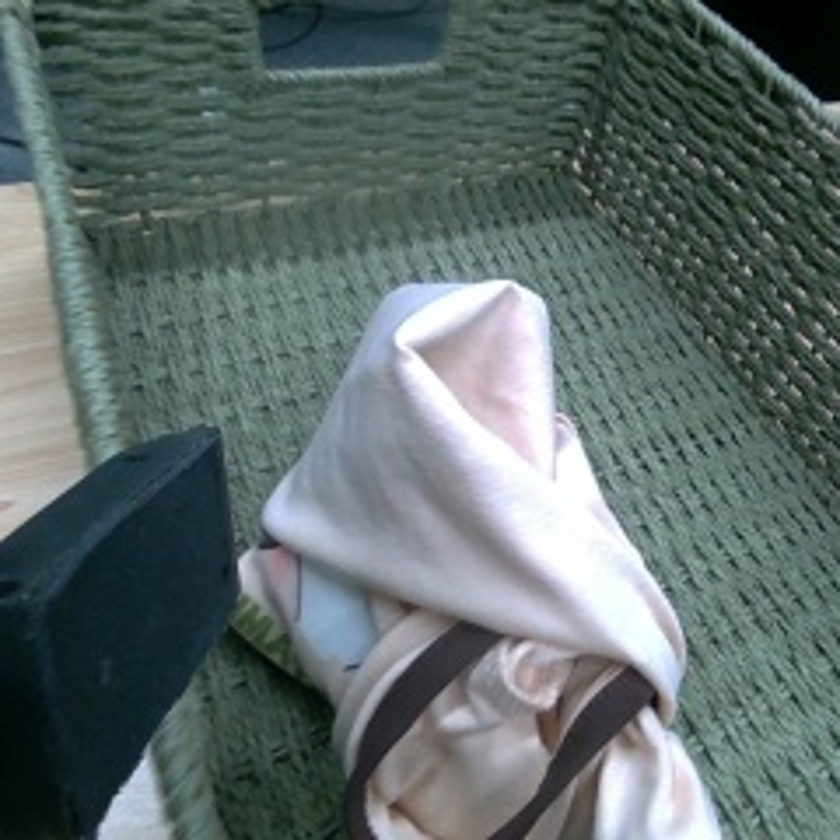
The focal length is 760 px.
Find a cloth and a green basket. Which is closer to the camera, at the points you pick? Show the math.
Cloth: pixel (439, 523), depth ~ 17.1 cm
Green basket: pixel (600, 162), depth ~ 39.5 cm
Comparison: 17.1 < 39.5
Closer to the camera: cloth
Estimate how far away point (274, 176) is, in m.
0.347
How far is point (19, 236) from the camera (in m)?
0.329
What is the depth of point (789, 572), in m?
0.284
